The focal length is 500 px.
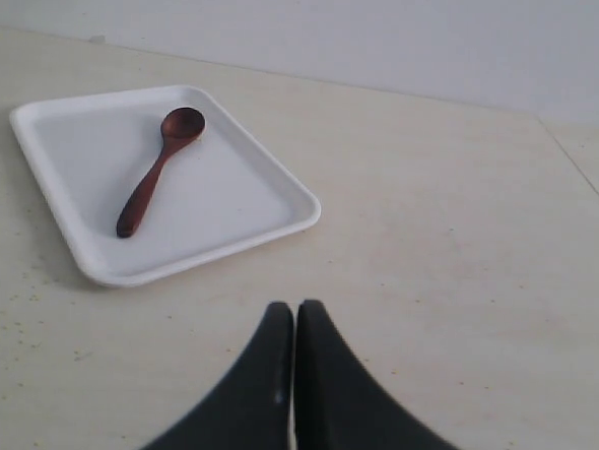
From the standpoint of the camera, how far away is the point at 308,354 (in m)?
0.09

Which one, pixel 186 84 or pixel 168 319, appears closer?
pixel 168 319

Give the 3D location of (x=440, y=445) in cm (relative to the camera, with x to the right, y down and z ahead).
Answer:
(1.8, 2.8, 6.6)

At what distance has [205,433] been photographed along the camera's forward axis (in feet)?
0.22

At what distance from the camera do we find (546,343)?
364 mm

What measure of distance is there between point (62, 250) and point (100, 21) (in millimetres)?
388

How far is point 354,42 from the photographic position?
638 mm

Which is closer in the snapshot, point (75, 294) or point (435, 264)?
point (75, 294)

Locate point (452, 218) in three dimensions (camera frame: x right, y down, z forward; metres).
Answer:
(0.143, -0.006, 0.468)

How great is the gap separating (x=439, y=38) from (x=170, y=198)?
416mm

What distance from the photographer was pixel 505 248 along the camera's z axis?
0.45 meters

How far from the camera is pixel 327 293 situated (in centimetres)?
36.7

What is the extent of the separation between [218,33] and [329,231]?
1.152 ft

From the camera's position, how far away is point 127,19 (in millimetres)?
622

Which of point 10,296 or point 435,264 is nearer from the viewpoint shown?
point 10,296

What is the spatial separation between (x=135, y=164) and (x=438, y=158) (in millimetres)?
320

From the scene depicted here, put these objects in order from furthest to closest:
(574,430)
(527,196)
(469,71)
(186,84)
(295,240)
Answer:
(469,71)
(186,84)
(527,196)
(295,240)
(574,430)

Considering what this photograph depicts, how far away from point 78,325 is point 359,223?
235 mm

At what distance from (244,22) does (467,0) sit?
275 millimetres

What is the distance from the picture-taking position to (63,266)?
13.66 inches

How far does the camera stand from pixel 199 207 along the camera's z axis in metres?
0.42

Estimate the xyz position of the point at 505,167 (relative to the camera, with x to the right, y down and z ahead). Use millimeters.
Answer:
(232, -66, 566)

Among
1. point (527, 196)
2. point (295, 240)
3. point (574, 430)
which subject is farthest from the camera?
point (527, 196)
